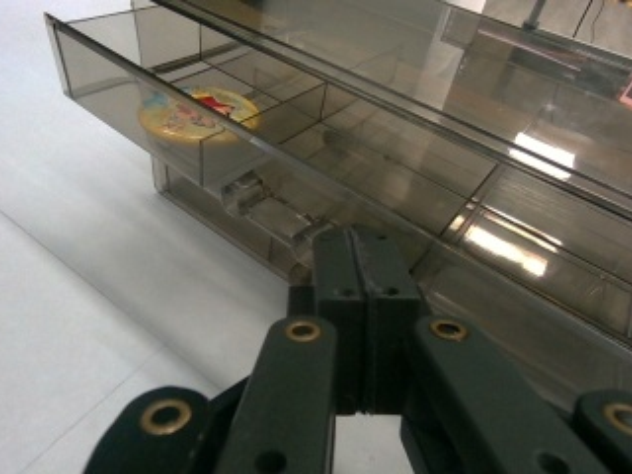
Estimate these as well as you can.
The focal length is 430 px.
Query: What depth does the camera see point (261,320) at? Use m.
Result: 0.19
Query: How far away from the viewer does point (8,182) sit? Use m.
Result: 0.23
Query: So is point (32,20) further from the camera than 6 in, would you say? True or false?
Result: True
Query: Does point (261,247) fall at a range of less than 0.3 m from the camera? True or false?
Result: True
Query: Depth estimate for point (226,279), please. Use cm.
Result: 20
